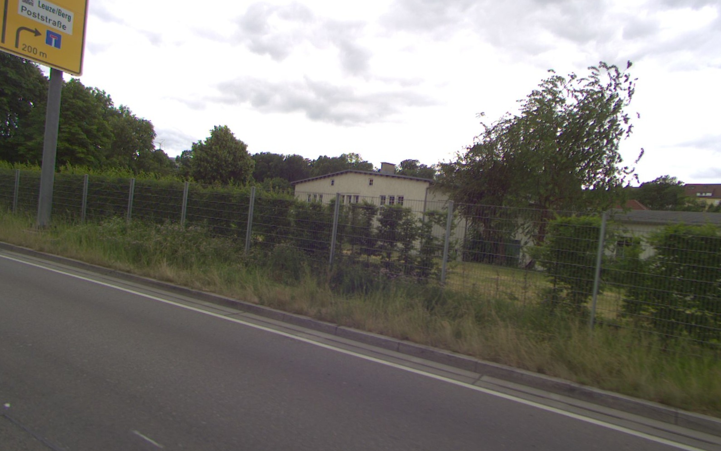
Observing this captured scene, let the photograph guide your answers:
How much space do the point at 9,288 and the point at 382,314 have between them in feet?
19.3

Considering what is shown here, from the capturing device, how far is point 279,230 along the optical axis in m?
11.8

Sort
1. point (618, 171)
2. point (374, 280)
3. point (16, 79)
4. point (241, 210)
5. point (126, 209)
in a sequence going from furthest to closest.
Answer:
point (16, 79)
point (618, 171)
point (126, 209)
point (241, 210)
point (374, 280)

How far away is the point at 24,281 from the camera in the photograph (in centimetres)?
769

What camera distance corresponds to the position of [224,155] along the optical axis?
43.6m

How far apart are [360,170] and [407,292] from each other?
34.4 meters

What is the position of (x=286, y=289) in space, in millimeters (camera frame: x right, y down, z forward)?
(-1393, 1150, 8363)

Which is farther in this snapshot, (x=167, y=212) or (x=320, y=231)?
(x=167, y=212)

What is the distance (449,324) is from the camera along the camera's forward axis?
21.2 ft

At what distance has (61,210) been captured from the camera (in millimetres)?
15393

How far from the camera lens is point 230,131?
4732 centimetres

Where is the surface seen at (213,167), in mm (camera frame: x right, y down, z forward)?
(-14202, -5366, 43493)

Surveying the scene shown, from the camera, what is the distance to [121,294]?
7.66 meters

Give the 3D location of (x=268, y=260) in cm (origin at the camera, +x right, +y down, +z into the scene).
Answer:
(-215, 77, 1041)

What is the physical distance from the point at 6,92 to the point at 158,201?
28999mm

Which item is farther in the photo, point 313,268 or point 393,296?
point 313,268

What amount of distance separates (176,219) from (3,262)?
499cm

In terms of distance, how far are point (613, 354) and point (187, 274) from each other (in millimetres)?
7552

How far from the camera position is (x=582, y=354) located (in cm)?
576

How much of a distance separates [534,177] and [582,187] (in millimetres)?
5388

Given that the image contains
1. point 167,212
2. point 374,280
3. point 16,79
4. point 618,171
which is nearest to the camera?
point 374,280

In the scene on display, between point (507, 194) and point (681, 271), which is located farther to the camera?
point (507, 194)

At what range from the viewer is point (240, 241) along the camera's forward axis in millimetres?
10903
